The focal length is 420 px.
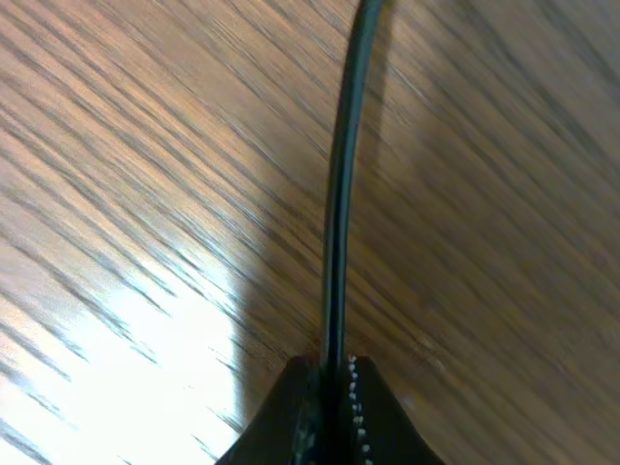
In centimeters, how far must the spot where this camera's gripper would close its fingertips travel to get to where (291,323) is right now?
1.5

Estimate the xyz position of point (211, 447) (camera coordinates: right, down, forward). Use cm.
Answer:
(-2.4, 5.3, 10.3)

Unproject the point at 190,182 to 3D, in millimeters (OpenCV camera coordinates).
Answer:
(-27, -11, 98)

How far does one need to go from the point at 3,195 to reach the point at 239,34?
6.6 cm

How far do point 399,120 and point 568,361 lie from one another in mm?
71

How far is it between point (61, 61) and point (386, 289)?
0.296 feet

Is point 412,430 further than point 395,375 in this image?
No

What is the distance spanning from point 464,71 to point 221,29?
5.5 cm

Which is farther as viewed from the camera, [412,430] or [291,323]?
[291,323]

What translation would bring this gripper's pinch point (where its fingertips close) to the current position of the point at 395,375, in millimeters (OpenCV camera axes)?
(17, 1, 5)

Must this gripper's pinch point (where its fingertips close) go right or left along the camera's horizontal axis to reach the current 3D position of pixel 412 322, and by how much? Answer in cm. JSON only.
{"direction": "right", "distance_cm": 2.0}

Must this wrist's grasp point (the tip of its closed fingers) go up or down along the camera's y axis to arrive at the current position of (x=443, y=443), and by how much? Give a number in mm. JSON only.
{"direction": "down", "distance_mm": 18}

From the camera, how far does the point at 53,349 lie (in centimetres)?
10.3

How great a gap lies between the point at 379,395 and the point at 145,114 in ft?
0.256

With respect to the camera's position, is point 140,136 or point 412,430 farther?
point 140,136

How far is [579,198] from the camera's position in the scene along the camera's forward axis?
9.4 cm

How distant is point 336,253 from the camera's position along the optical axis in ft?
0.308

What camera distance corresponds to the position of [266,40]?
9.4cm

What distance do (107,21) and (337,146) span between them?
5.8 centimetres

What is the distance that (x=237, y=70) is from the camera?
95 mm

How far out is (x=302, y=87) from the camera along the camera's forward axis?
9.4cm

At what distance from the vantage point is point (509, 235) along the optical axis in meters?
0.095

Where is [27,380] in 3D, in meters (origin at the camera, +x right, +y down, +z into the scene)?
(-0.068, 0.036, 0.104)

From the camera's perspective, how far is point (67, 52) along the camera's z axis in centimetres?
9.6

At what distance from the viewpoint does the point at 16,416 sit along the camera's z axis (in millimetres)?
106
